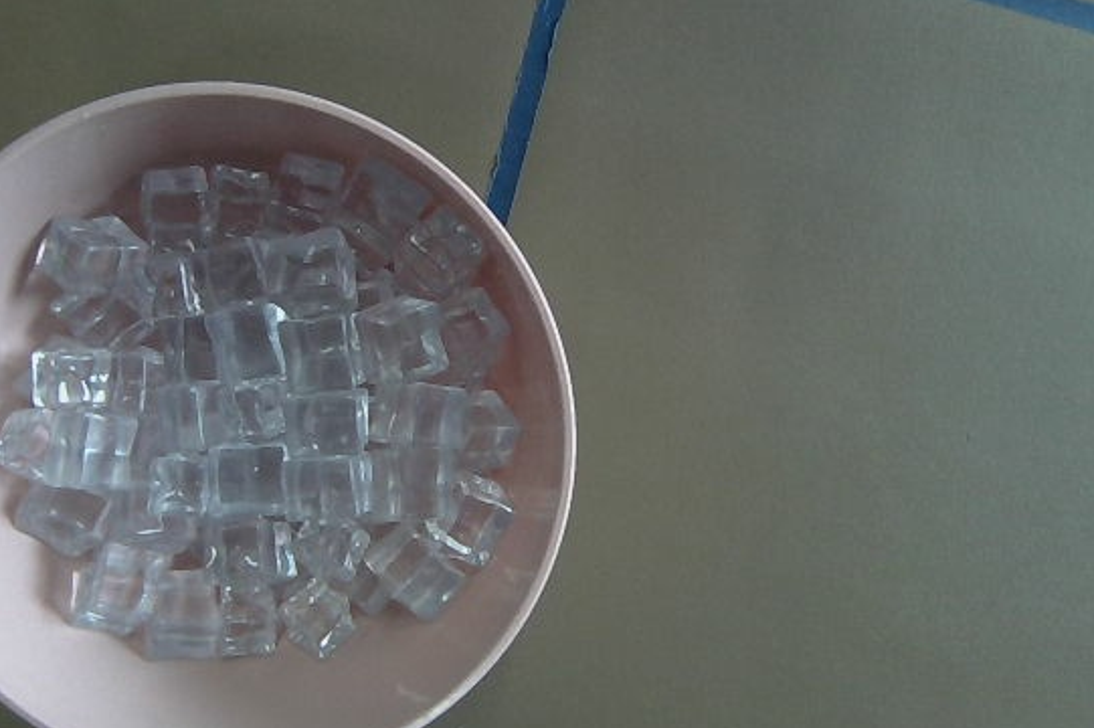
the ice at (65, 518) depth estimate - 309 mm
the ice at (65, 518) est. width - 30 mm
3D distance between the bowl at (282, 716) and the ice at (65, 518) - 97 mm
